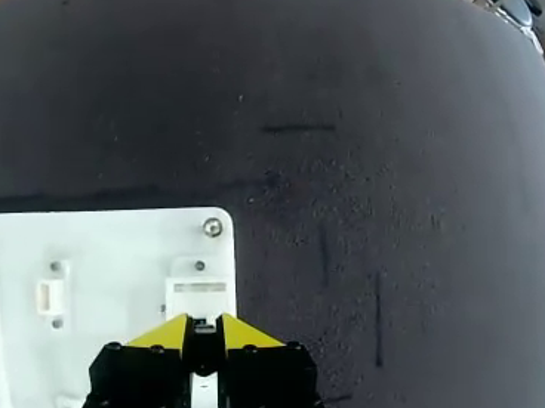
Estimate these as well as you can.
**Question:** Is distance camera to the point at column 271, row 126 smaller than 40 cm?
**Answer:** yes

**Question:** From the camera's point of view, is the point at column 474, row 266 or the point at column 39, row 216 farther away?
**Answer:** the point at column 474, row 266

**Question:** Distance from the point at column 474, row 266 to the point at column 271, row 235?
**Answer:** about 15 cm

